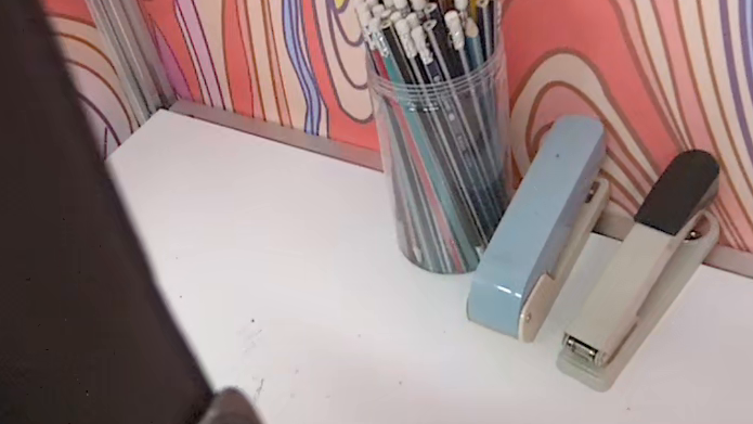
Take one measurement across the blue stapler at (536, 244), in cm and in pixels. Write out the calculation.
Real size ≈ 15.4 cm
Endpoints: (492, 329), (600, 123)
Apparent size = sqrt((600 - 492)^2 + (329 - 123)^2) = 233 px
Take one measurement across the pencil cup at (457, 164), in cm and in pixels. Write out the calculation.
Real size ≈ 7.7 cm
Endpoints: (387, 176), (506, 156)
Apparent size = sqrt((506 - 387)^2 + (176 - 156)^2) = 121 px
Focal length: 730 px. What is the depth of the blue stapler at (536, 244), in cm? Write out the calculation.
Depth = focal length * real size / apparent size = 730 * 15.4 / 233 = 48.2 cm
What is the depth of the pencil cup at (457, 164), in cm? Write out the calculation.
Depth = focal length * real size / apparent size = 730 * 7.7 / 121 = 46.5 cm
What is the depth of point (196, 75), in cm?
75.0
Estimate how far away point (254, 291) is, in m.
0.56
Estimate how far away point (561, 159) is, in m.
0.48
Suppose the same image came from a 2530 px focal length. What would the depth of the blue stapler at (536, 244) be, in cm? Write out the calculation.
Depth = focal length * real size / apparent size = 2530 * 15.4 / 233 = 167.2 cm
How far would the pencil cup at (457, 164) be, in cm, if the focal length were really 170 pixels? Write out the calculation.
Depth = focal length * real size / apparent size = 170 * 7.7 / 121 = 10.8 cm
